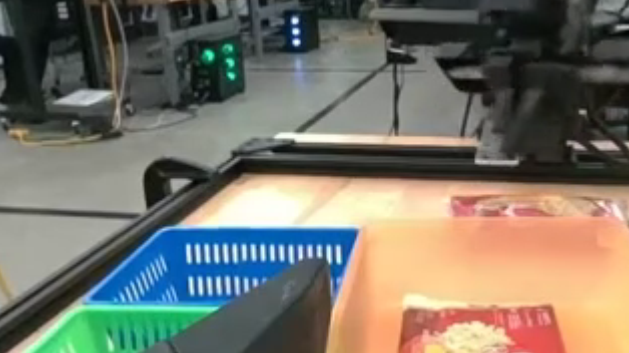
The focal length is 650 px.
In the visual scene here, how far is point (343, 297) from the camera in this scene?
385 millimetres

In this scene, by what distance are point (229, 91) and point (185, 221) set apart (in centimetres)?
436.4

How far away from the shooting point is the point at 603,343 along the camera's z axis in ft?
1.336

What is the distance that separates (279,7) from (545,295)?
17.356 feet

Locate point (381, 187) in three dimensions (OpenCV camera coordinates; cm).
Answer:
(7.8, 1.2, 73.6)

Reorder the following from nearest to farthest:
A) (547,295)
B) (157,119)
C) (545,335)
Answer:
(545,335) < (547,295) < (157,119)

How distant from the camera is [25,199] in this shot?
3.348 m

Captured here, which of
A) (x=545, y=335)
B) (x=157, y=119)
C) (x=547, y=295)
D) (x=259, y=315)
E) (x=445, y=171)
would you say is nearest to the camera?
(x=259, y=315)

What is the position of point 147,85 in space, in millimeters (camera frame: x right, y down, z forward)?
(-1152, -652, 4943)

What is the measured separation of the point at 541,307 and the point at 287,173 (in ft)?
1.405

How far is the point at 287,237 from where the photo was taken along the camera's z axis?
0.491 m

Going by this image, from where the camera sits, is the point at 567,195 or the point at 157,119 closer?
the point at 567,195

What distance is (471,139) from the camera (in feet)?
2.754

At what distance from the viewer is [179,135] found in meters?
4.131

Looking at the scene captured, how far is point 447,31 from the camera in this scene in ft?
3.789

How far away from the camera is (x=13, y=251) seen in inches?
109.74

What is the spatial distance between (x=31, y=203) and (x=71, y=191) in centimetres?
18.2

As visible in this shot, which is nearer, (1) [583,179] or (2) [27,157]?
(1) [583,179]

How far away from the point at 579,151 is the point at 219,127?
11.912ft

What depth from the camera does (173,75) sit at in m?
4.766

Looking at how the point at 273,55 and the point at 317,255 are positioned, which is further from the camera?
the point at 273,55

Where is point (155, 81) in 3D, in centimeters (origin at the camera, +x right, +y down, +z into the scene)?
(-109.9, -68.2, 494.7)

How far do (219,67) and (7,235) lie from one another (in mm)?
2219
